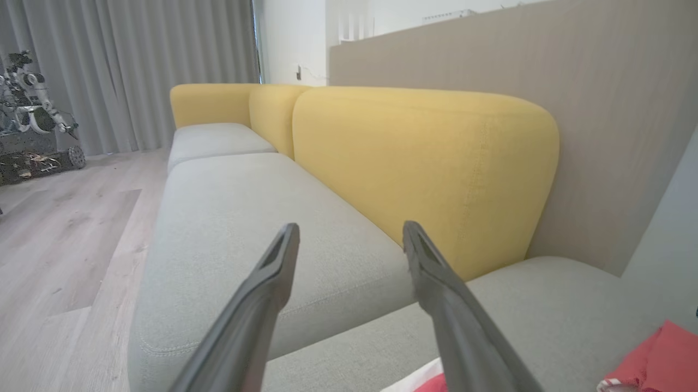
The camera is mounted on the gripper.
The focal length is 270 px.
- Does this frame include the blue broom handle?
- no
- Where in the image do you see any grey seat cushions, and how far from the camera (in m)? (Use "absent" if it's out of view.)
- 234,218, 0.70 metres
